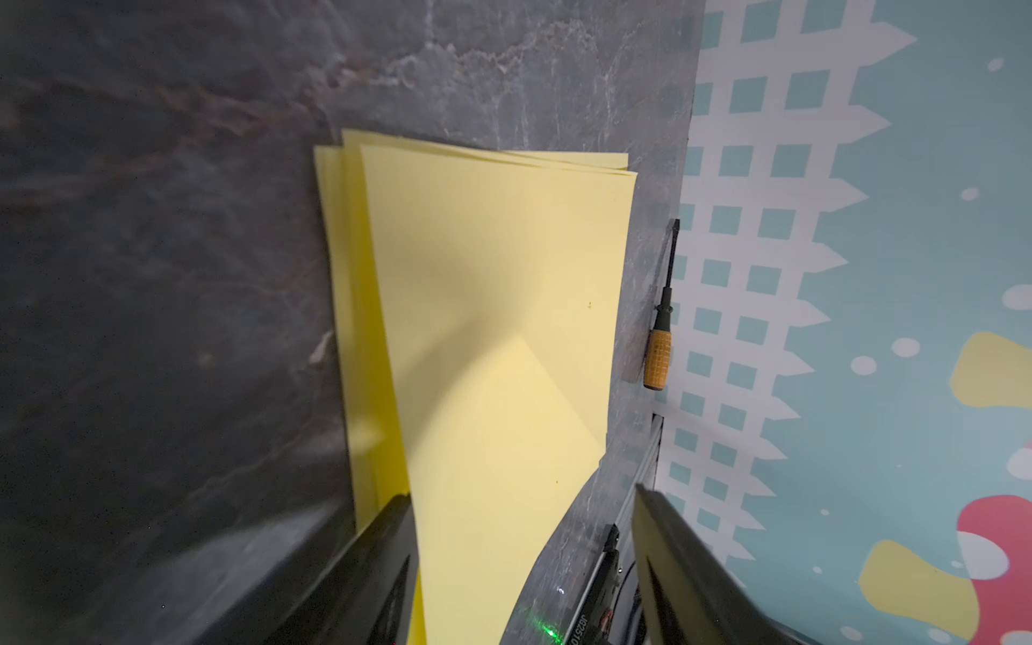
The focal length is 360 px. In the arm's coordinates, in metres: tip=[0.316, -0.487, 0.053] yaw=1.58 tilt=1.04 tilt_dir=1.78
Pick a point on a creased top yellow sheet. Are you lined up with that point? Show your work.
Creased top yellow sheet: at (491, 278)
Where the gripper would land, going straight down: (428, 469)
Offset right in the image ≈ 0.031 m
Offset up in the image ≈ 0.052 m
Image right, in the arm's axes = (cos(yaw), sin(yaw)) = (cos(1.58), sin(1.58)) = (-0.009, 1.000)
Image up, in the arm's axes = (-sin(yaw), cos(yaw)) = (-1.000, -0.009)
Move = offset right * image right + offset up * image up = 0.031 * (-0.009, 1.000) + 0.052 * (-1.000, -0.009) = (-0.052, 0.031) m
Target = tip + move = (0.316, -0.487) + (-0.052, 0.031) = (0.264, -0.456) m
Length of the move = sqrt((-0.052)^2 + 0.031^2) = 0.061 m
Lined up (within 0.02 m)? 0.061 >= 0.02, so no
